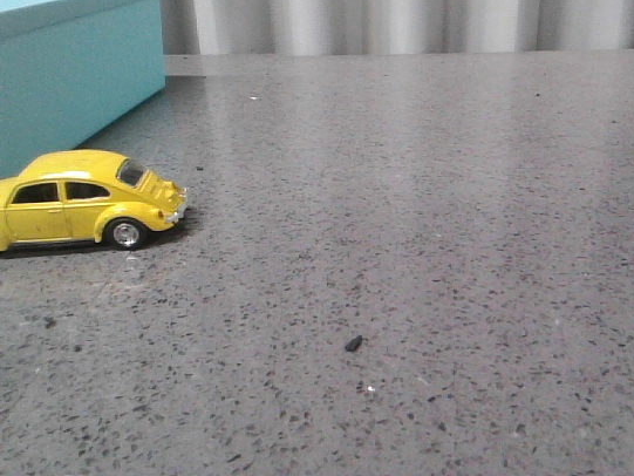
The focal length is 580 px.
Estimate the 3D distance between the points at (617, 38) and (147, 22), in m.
0.54
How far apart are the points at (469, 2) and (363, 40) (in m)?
0.15
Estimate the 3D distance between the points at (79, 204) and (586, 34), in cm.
65.5
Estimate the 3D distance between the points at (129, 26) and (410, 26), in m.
0.34
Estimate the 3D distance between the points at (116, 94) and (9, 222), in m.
0.22
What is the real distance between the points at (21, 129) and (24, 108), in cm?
1.3
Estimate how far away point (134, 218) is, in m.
0.27
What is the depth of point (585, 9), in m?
0.73
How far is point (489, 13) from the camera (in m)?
0.72
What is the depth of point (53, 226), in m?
0.27
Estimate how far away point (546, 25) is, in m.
0.78
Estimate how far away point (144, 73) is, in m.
0.52
